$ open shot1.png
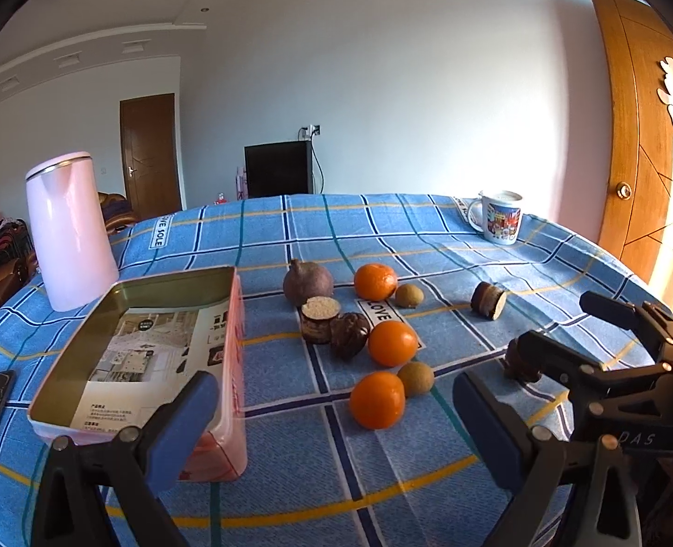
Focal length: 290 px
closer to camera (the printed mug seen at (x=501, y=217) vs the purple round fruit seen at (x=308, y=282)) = The purple round fruit
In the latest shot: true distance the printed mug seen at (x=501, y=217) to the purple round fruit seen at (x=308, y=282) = 16.4 in
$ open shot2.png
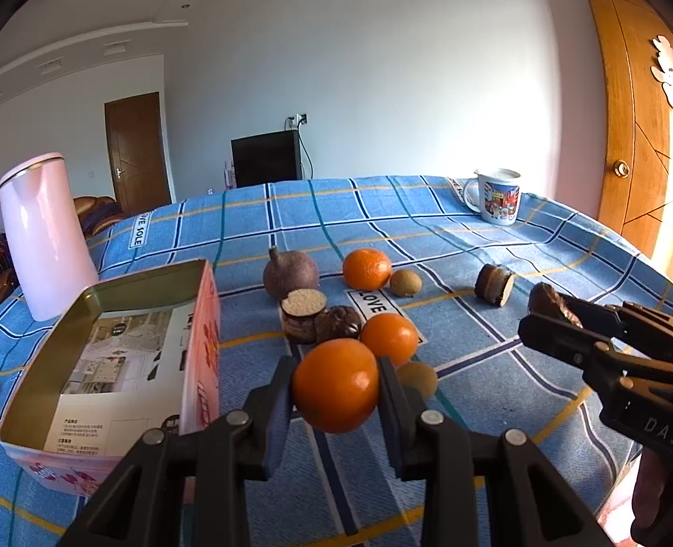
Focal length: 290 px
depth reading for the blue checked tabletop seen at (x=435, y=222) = 18.3 in
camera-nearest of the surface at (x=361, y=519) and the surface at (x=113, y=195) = The surface at (x=361, y=519)
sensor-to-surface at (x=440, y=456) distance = 2.3 in
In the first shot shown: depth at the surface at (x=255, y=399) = 7.1 in
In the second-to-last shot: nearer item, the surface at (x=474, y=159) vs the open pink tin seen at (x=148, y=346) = The open pink tin seen at (x=148, y=346)
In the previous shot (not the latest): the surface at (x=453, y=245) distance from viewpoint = 18.2 in
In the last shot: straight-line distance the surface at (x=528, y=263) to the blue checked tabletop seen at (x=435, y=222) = 7.5 in
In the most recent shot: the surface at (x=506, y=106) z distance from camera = 34.7 in
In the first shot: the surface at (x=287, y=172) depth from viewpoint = 70.7 in
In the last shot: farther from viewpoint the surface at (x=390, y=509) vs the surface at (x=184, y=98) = The surface at (x=184, y=98)
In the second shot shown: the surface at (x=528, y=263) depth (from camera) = 12.1 in
